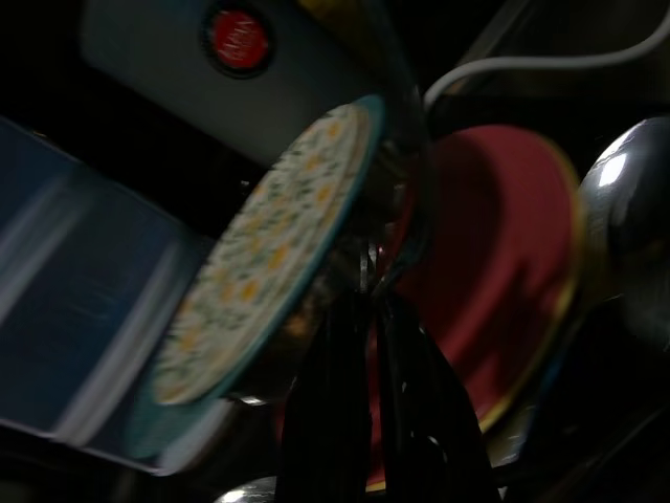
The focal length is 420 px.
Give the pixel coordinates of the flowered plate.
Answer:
[262,262]

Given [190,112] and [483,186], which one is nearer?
[483,186]

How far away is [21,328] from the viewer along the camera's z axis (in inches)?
12.72

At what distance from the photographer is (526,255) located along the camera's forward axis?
0.612 feet

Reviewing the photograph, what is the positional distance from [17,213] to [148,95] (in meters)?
0.140

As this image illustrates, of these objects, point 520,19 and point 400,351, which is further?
point 520,19

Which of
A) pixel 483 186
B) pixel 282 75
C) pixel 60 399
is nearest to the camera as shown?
pixel 483 186

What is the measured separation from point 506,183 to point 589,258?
2.59 inches

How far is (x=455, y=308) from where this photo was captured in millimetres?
204

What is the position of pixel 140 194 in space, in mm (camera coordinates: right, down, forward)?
(-188, -59, 403)

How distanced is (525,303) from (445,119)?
231mm

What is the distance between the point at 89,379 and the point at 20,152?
7.95 inches

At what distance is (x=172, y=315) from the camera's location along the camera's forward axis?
13.76 inches

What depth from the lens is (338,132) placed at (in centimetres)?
22.8

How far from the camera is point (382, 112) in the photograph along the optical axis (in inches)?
6.28

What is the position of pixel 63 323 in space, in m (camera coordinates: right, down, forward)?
(-0.220, 0.056, 0.334)

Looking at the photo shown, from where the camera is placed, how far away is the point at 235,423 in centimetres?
38.5

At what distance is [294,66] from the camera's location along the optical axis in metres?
0.288
